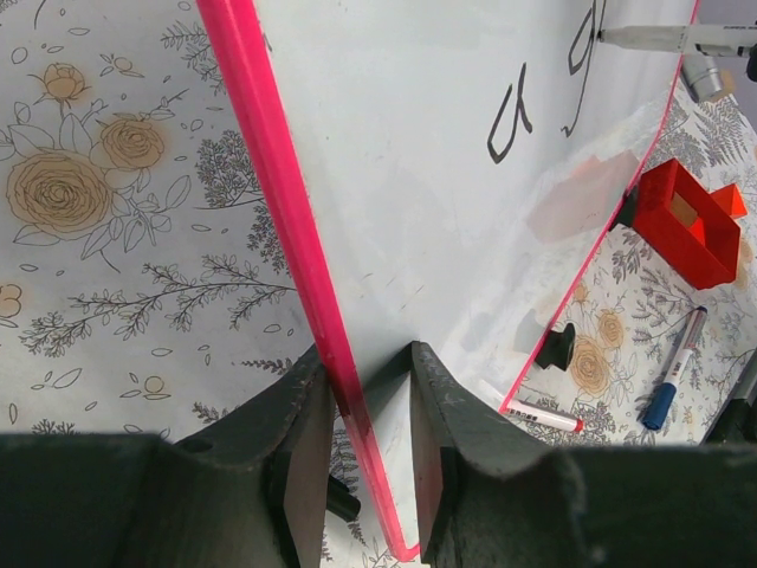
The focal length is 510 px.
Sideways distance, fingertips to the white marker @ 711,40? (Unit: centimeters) right by 12.0 cm
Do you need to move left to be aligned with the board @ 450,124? no
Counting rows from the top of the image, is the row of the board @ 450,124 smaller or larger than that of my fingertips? smaller
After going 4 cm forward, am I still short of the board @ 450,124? no
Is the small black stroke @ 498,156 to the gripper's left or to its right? right
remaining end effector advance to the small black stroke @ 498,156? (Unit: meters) 0.047 m
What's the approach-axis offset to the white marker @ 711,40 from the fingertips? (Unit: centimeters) 10.0 cm
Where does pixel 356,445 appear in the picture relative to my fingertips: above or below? below
